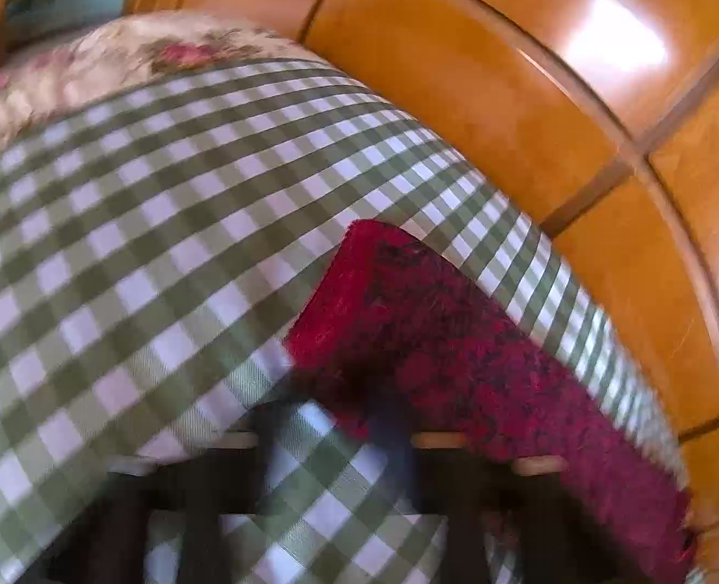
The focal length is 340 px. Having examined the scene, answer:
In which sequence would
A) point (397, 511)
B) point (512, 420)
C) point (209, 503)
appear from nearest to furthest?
point (209, 503) < point (397, 511) < point (512, 420)

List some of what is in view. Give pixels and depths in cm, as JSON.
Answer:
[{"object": "green checked cloth", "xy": [115, 270], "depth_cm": 10.3}]

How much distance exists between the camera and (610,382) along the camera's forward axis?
0.760 ft

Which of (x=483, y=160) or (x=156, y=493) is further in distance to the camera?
(x=483, y=160)

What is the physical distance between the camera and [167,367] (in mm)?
99

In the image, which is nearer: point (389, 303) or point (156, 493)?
point (156, 493)

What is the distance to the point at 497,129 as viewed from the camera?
0.27 m

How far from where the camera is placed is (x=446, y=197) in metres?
0.23

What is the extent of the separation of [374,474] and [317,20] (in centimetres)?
41.9

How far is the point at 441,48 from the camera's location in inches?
9.97

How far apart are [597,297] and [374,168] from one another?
0.28 meters

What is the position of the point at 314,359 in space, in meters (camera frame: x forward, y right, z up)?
(0.117, -0.016, -0.024)

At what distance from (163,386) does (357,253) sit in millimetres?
94

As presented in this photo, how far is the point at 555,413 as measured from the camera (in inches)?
6.41

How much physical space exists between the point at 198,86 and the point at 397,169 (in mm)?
146

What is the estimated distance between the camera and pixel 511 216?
26.4cm

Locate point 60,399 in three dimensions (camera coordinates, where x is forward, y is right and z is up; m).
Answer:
(0.074, -0.098, -0.036)

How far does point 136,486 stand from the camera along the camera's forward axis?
56mm
